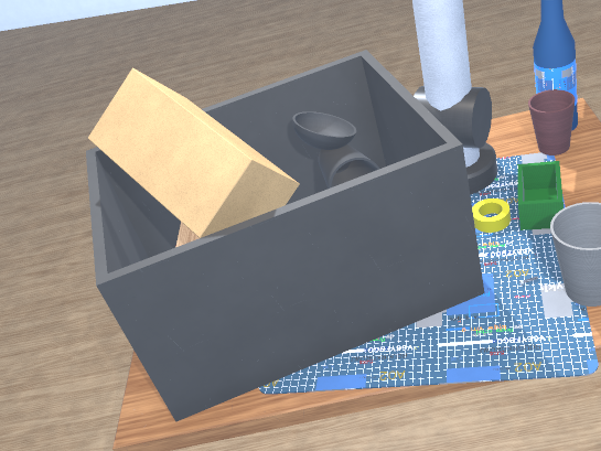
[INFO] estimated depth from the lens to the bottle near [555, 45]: 40.6 in.
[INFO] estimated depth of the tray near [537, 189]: 40.0 in.
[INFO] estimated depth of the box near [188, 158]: 30.7 in.
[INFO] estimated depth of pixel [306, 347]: 33.7 in.
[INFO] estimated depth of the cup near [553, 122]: 40.6 in.
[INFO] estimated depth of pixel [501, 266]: 36.2 in.
